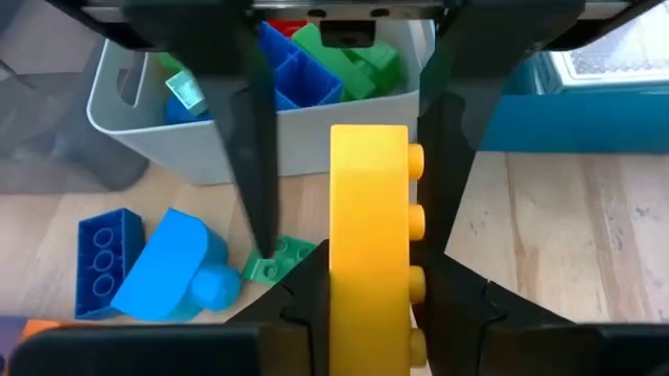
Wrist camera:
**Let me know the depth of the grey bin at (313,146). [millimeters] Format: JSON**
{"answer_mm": 204}

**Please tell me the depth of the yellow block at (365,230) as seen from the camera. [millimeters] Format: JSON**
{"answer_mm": 85}

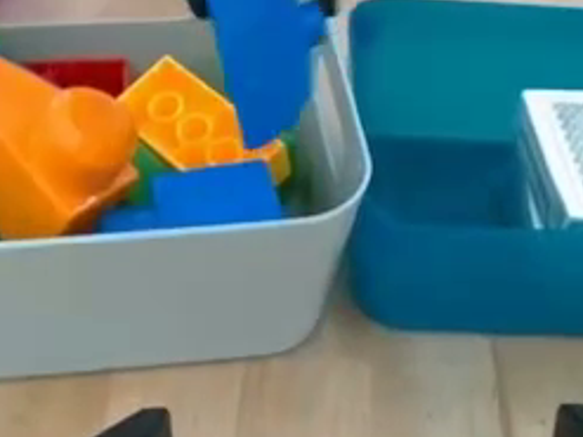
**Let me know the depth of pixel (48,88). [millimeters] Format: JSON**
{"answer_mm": 239}

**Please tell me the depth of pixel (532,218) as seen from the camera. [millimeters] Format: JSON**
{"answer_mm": 284}

